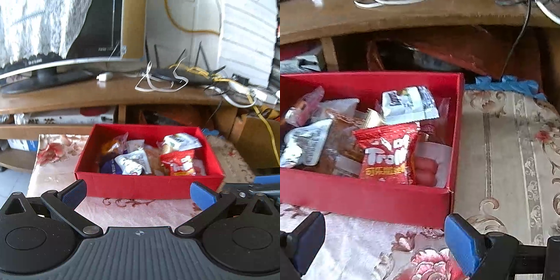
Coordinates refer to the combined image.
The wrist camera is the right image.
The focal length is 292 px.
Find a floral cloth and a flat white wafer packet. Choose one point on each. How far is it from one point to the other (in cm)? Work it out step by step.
Floral cloth: pixel (517, 161), depth ~ 32.9 cm
Flat white wafer packet: pixel (410, 105), depth ~ 31.6 cm
Gap across the image ~ 14.8 cm
Depth gap = 32.9 - 31.6 = 1.3 cm
Total distance = sqrt(gap across the image**2 + depth gap**2) = sqrt(14.8**2 + 1.3**2) = 14.9 cm
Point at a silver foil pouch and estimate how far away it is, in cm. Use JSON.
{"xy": [303, 146], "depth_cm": 31.6}
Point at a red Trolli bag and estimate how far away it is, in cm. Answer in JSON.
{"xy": [387, 153], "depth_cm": 30.9}
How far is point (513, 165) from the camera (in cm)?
32.6
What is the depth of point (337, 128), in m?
0.355
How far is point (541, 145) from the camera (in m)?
0.337
